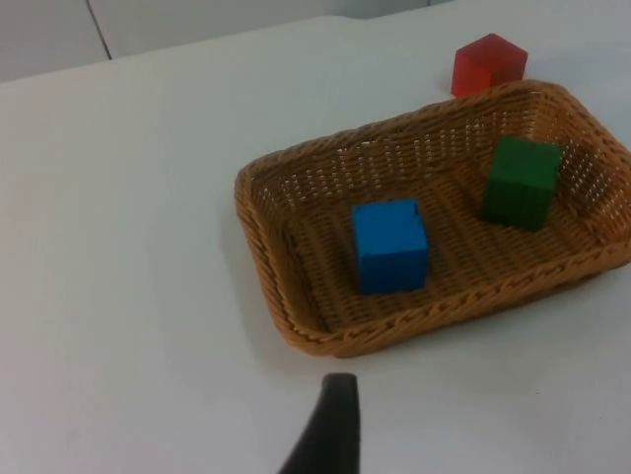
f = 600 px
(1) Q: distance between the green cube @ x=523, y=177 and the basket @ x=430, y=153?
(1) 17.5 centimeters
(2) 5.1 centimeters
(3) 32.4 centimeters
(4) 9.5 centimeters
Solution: 4
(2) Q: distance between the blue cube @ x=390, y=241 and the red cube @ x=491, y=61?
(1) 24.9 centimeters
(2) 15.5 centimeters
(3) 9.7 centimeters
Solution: 1
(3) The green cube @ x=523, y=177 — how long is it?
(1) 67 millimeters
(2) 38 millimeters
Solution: 1
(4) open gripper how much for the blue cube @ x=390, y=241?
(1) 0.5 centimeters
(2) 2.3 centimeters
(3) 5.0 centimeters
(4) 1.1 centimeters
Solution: 3
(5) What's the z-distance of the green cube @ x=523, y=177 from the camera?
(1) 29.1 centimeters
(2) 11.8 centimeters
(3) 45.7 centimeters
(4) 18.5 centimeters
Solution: 3
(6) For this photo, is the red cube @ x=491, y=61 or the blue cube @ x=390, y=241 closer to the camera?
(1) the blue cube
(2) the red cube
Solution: 1
